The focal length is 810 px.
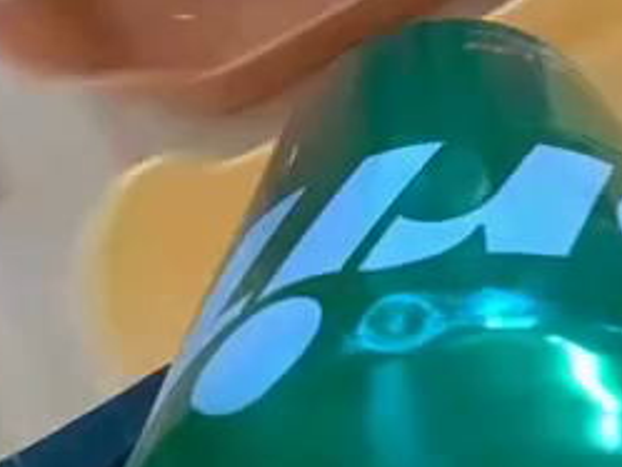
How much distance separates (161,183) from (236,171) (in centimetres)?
3.4

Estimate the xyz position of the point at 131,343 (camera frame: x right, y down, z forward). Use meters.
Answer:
(-0.053, 0.033, 0.249)

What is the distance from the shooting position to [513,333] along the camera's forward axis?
0.060m

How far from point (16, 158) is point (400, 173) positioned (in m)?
0.335

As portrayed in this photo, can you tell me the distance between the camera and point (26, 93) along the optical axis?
15.28 inches

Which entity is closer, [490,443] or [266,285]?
[490,443]

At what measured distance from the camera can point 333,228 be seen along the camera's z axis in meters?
0.079

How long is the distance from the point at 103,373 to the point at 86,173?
0.090 m

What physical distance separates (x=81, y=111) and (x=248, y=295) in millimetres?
325

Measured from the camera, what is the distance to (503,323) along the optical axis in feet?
0.200

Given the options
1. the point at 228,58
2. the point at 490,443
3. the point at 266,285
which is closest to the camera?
the point at 490,443

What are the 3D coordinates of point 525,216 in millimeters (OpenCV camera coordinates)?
(20, -2, 73)

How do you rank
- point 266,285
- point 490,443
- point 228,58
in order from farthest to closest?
point 228,58
point 266,285
point 490,443

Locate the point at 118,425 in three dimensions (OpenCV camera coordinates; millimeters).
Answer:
(-19, 19, 83)

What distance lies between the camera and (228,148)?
14.50 inches

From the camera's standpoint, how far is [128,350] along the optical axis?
0.246 m

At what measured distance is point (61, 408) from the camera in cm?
36.9

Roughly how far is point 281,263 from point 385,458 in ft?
0.092

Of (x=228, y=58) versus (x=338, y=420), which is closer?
(x=338, y=420)

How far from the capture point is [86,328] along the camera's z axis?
1.217 feet

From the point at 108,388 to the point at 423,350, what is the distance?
0.326 m

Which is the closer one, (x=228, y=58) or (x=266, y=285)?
(x=266, y=285)

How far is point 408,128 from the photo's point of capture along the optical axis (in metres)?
0.093
